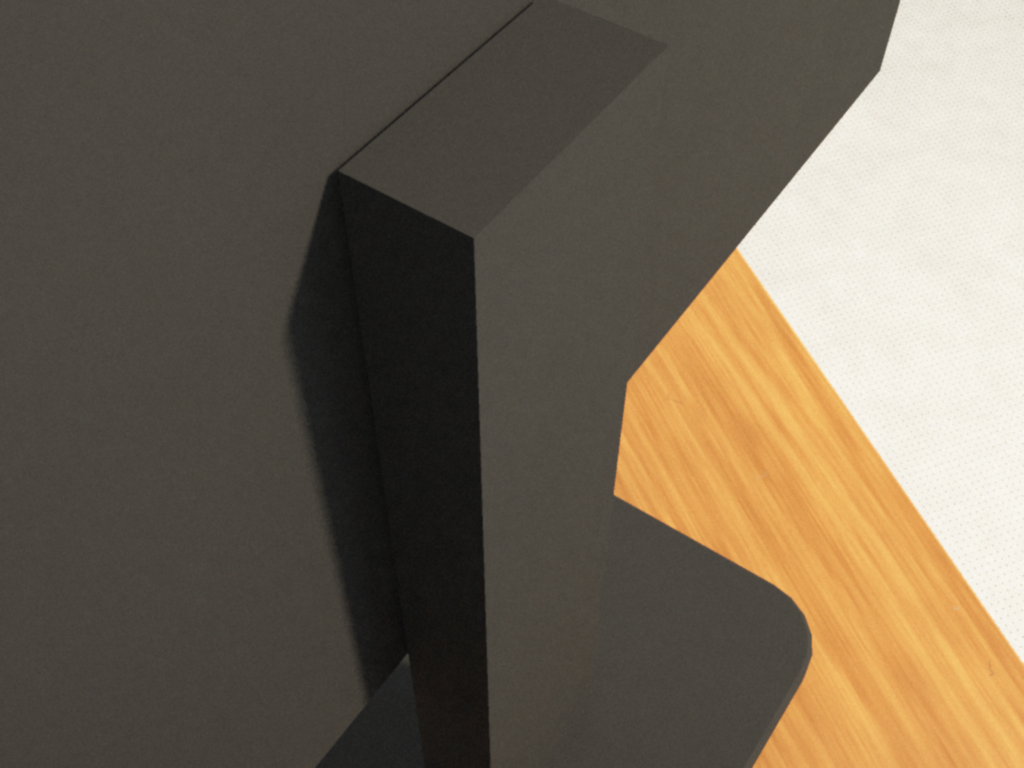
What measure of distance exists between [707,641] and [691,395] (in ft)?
0.390

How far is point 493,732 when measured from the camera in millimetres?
312

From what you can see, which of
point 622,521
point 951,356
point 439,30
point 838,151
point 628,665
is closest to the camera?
point 439,30

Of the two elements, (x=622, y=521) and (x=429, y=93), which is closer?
(x=429, y=93)

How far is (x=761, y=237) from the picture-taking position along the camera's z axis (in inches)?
69.11

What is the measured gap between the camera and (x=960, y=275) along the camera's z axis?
1709 millimetres

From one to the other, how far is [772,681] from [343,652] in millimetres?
199

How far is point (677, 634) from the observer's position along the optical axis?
0.429 metres

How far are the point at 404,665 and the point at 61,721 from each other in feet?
0.789

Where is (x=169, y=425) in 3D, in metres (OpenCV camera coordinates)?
(-0.050, 0.006, 0.176)

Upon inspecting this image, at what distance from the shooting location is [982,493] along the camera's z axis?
1.479 meters

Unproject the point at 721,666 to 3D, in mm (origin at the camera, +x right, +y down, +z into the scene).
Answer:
(73, 99, 422)

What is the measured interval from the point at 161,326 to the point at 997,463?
1.497 m

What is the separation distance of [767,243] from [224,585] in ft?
5.282

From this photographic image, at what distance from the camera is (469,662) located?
28.4cm

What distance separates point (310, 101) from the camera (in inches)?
6.67

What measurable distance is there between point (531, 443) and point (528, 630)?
79 millimetres

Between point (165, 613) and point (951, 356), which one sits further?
point (951, 356)

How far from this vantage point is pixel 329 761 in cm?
40.0

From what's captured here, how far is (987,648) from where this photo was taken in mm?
437

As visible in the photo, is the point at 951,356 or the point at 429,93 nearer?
the point at 429,93

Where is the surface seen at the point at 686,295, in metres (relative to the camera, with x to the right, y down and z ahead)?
(0.054, -0.028, 0.377)

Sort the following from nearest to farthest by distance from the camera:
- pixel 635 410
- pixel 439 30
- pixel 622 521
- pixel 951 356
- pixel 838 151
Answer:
pixel 439 30
pixel 622 521
pixel 635 410
pixel 951 356
pixel 838 151
